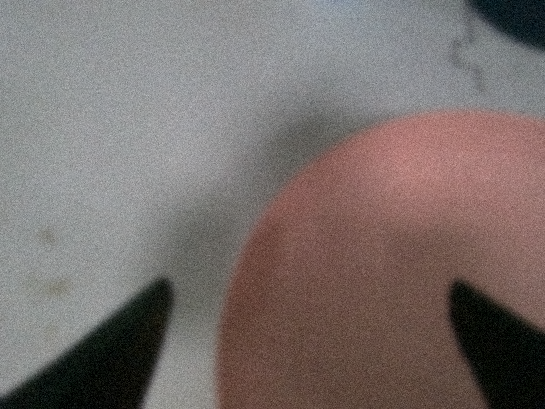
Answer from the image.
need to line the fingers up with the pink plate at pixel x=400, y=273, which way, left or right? right
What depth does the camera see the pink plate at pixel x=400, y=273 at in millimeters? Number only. 169
